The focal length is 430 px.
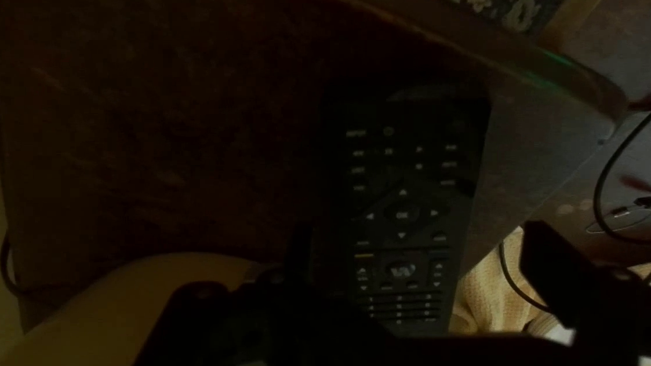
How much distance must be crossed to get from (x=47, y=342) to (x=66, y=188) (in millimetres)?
65

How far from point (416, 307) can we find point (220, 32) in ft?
0.48

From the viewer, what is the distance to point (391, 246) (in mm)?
170

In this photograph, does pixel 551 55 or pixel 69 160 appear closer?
pixel 551 55

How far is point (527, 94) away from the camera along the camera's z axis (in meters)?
0.15

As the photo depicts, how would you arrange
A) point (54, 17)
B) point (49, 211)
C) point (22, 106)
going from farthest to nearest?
point (49, 211)
point (22, 106)
point (54, 17)

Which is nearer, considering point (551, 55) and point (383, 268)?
point (551, 55)

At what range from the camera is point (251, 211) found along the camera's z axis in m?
0.20

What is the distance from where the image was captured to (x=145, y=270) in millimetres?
206

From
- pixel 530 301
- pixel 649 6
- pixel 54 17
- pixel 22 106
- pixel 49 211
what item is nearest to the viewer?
pixel 54 17

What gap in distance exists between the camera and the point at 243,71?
15.0cm

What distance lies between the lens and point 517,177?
0.18 meters

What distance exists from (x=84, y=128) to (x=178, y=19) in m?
0.06

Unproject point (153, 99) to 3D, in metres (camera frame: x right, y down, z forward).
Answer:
(-0.063, -0.031, 0.159)

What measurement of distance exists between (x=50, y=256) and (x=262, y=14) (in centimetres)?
18.1

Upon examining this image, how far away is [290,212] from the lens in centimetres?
20.0

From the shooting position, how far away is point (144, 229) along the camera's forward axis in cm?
21.0

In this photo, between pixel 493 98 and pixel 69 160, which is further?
pixel 69 160

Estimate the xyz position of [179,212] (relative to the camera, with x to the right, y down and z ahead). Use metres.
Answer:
(-0.068, 0.014, 0.202)

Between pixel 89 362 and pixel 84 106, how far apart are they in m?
0.09

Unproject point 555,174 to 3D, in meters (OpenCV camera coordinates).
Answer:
(0.099, -0.004, 0.179)

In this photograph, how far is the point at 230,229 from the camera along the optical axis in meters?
0.21
